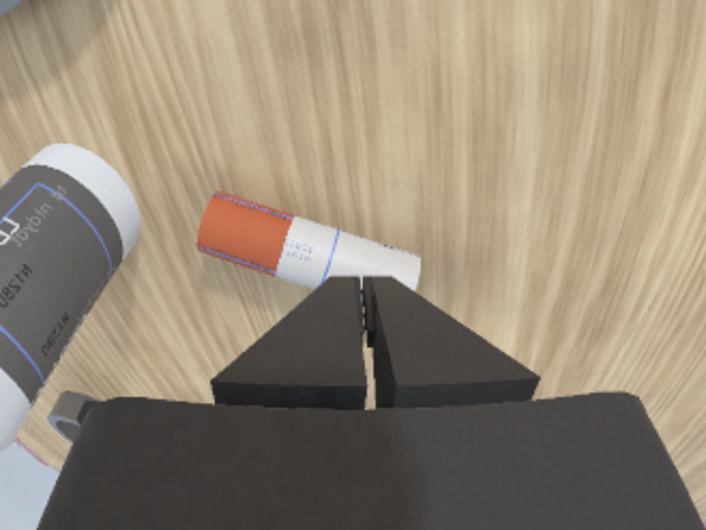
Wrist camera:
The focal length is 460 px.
Query: What's the spatial distance between the spot at x=659, y=271 and the battery at pixel x=295, y=245 in centimetres?
Result: approx 13.4 centimetres
Query: 6 centimetres — is the battery at pixel x=295, y=245 closer than that to the camera? Answer yes or no.
Result: no
Query: For the spot at x=507, y=243 and the spot at x=391, y=26, how much farther from the camera is the first in centimetres?
Result: Approximately 4.4 centimetres.
